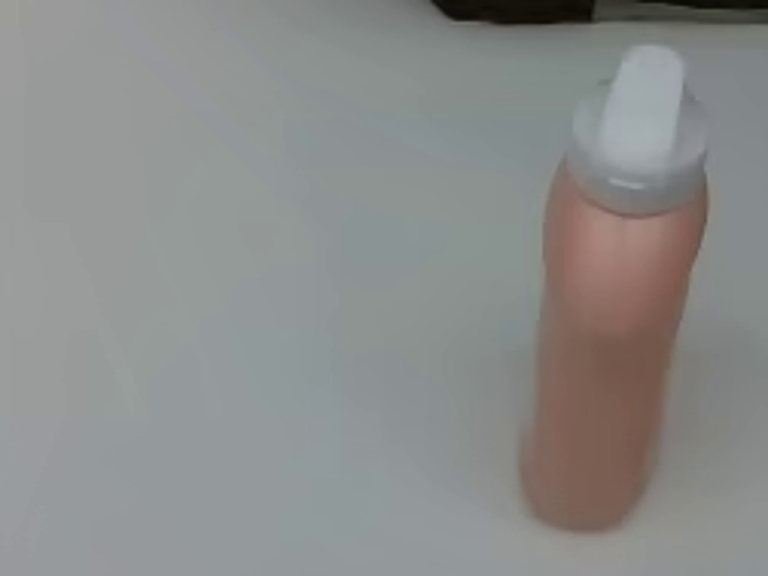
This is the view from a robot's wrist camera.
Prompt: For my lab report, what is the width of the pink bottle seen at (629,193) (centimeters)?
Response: 2.9 centimeters

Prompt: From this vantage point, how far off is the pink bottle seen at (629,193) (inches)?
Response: 13.8 inches

